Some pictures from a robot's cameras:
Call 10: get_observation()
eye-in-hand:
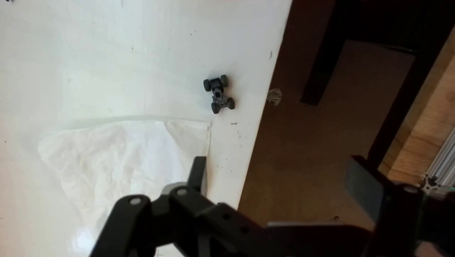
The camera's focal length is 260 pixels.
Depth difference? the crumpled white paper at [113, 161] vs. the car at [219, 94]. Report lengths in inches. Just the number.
1.8

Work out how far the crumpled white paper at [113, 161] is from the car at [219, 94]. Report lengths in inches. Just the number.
6.2

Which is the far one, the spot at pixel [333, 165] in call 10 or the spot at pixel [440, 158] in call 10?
spot at pixel [333, 165] in call 10

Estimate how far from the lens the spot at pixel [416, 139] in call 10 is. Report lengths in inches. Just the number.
14.7

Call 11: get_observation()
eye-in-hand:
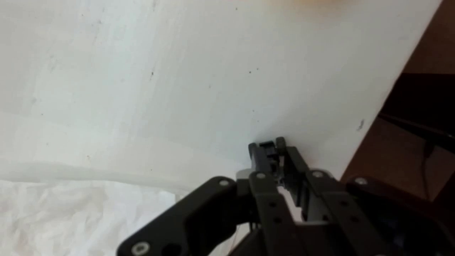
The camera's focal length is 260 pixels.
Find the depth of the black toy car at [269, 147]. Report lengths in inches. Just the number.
6.8

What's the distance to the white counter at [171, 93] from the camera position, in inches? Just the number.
6.7

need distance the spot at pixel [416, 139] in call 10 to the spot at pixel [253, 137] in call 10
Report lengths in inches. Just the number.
9.8

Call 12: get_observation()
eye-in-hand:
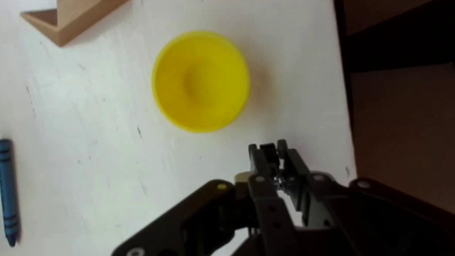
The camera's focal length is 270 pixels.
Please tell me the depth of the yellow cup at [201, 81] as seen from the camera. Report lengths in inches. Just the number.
7.4

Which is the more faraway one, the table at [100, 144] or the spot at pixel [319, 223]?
table at [100, 144]

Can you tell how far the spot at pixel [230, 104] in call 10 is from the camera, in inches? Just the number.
10.9

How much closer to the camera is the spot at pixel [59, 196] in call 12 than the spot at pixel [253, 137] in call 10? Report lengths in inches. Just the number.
3.6

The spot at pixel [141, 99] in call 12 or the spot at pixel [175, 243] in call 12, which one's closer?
spot at pixel [175, 243] in call 12

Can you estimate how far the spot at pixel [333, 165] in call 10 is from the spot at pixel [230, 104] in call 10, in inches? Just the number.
39.2

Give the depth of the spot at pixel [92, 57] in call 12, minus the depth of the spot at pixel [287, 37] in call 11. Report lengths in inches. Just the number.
1.2

